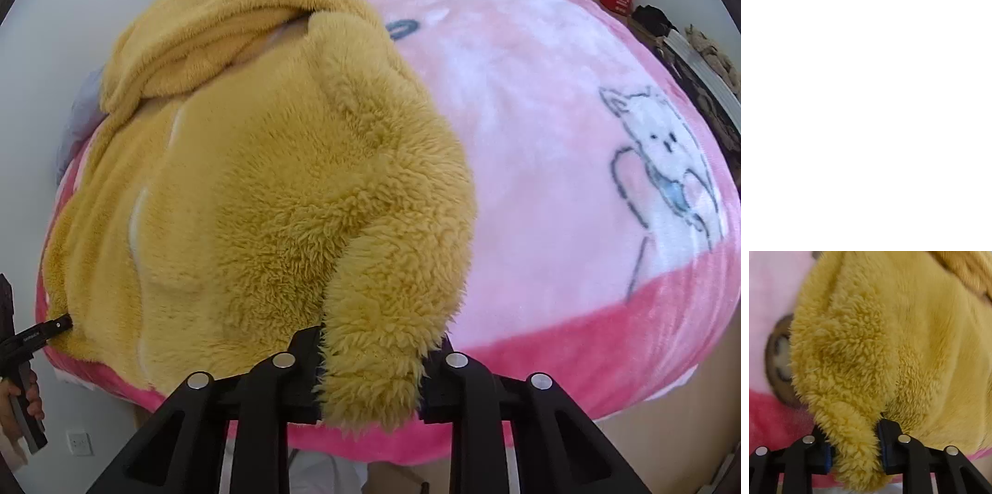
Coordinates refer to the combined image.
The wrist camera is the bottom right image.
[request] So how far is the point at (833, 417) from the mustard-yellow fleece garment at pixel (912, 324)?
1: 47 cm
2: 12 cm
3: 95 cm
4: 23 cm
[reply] 2
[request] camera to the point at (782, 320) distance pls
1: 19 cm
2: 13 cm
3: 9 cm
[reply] 2
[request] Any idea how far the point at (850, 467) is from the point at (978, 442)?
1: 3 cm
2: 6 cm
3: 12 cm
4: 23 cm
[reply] 4
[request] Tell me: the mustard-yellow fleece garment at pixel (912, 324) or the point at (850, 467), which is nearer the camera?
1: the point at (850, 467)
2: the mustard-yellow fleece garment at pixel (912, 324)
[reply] 1
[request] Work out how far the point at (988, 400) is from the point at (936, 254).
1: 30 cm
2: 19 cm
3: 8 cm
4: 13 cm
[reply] 1
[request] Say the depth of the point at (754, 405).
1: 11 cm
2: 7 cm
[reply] 1
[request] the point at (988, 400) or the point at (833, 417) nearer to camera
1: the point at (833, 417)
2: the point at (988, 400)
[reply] 1
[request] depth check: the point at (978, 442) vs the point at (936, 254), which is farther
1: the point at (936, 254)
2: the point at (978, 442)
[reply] 1
